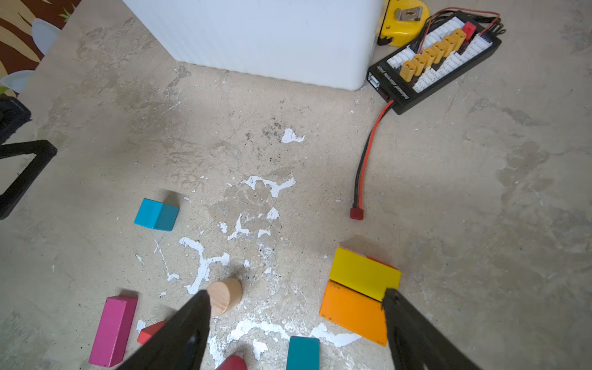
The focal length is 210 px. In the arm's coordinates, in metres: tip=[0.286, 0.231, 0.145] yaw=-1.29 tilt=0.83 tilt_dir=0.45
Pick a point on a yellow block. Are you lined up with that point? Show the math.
Yellow block: pixel (363, 273)
Going straight down, the gripper lands at: (317, 280)
Offset right in the picture ~ 0.045 m
Offset up in the picture ~ 0.008 m
Picture right, in the arm's axes = (cos(yaw), sin(yaw)) = (cos(-1.29), sin(-1.29)) = (0.277, -0.961)
Picture up, in the arm's axes = (-sin(yaw), cos(yaw)) = (0.961, 0.277)
Move = offset right * picture right + offset up * picture up = 0.045 * (0.277, -0.961) + 0.008 * (0.961, 0.277) = (0.020, -0.041) m
Goal = tip + move = (0.286, 0.231) + (0.020, -0.041) = (0.306, 0.190) m
Distance to move = sqrt(0.020**2 + (-0.041)**2) = 0.046 m
Lined up (within 0.02 m)? 0.046 >= 0.02, so no
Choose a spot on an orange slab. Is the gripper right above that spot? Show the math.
Orange slab: pixel (354, 312)
Going straight down, the gripper lands at: (317, 280)
Offset right in the picture ~ 0.033 m
Offset up in the picture ~ -0.021 m
Picture right, in the arm's axes = (cos(yaw), sin(yaw)) = (cos(-1.29), sin(-1.29)) = (0.277, -0.961)
Picture up, in the arm's axes = (-sin(yaw), cos(yaw)) = (0.961, 0.277)
Move = offset right * picture right + offset up * picture up = 0.033 * (0.277, -0.961) + (-0.021) * (0.961, 0.277) = (-0.011, -0.038) m
Goal = tip + move = (0.286, 0.231) + (-0.011, -0.038) = (0.275, 0.193) m
Distance to move = sqrt((-0.011)**2 + (-0.038)**2) = 0.040 m
Lined up (within 0.02 m)? 0.040 >= 0.02, so no
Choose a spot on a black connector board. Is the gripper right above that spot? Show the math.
Black connector board: pixel (435, 61)
Going straight down, the gripper lands at: (317, 280)
Offset right in the picture ~ 0.156 m
Offset up in the picture ~ 0.229 m
Picture right, in the arm's axes = (cos(yaw), sin(yaw)) = (cos(-1.29), sin(-1.29)) = (0.277, -0.961)
Picture up, in the arm's axes = (-sin(yaw), cos(yaw)) = (0.961, 0.277)
Move = offset right * picture right + offset up * picture up = 0.156 * (0.277, -0.961) + 0.229 * (0.961, 0.277) = (0.263, -0.086) m
Goal = tip + move = (0.286, 0.231) + (0.263, -0.086) = (0.549, 0.145) m
Distance to move = sqrt(0.263**2 + (-0.086)**2) = 0.277 m
Lined up (within 0.02 m)? 0.277 >= 0.02, so no
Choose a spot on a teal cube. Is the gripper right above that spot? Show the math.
Teal cube: pixel (156, 213)
Going straight down, the gripper lands at: (317, 280)
Offset right in the picture ~ -0.181 m
Offset up in the picture ~ 0.069 m
Picture right, in the arm's axes = (cos(yaw), sin(yaw)) = (cos(-1.29), sin(-1.29)) = (0.277, -0.961)
Picture up, in the arm's axes = (-sin(yaw), cos(yaw)) = (0.961, 0.277)
Move = offset right * picture right + offset up * picture up = -0.181 * (0.277, -0.961) + 0.069 * (0.961, 0.277) = (0.016, 0.193) m
Goal = tip + move = (0.286, 0.231) + (0.016, 0.193) = (0.302, 0.424) m
Distance to move = sqrt(0.016**2 + 0.193**2) = 0.194 m
Lined up (within 0.02 m)? 0.194 >= 0.02, so no
